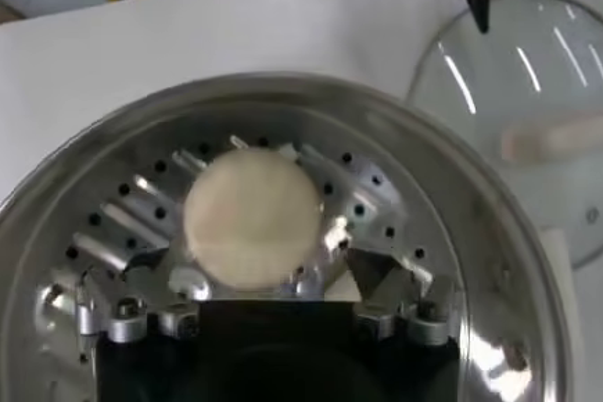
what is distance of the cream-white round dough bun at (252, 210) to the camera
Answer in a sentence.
Seen from the camera, the cream-white round dough bun at (252, 210) lies at a depth of 0.243 m.
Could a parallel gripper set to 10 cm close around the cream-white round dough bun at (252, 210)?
Yes
